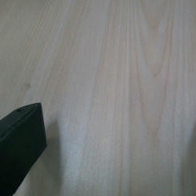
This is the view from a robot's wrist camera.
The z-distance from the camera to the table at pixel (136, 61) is 12 cm.
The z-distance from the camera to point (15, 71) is 12 cm.
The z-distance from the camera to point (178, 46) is 12 cm.
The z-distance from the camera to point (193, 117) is 10 cm.
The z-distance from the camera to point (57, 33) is 14 cm.
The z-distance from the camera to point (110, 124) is 10 cm.
